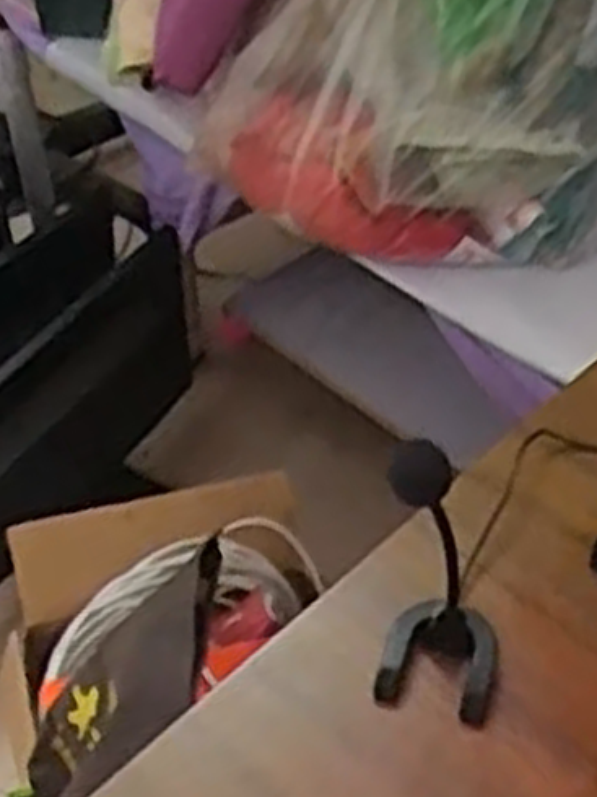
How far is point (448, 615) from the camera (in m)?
0.571
